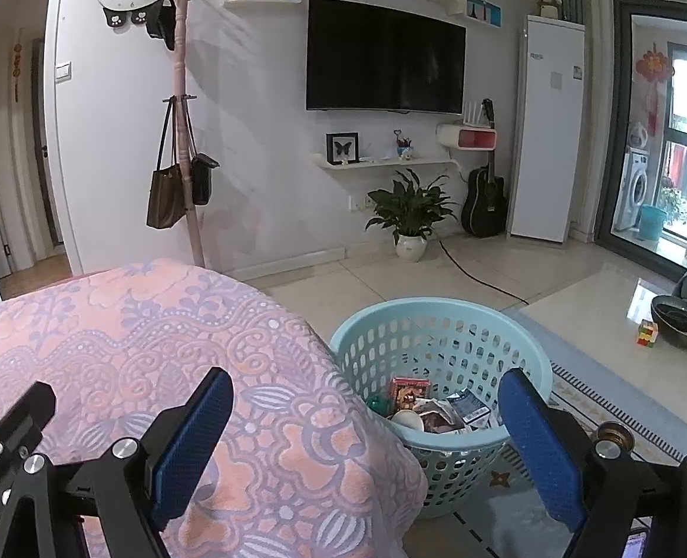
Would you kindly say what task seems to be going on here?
Possibly picking up or sorting household items
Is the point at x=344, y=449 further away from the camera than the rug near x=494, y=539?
No
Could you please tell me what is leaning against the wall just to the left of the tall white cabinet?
It is a black guitar.
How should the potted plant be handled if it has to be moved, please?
Hold the pot, keep it upright
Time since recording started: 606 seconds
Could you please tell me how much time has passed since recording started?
606 seconds
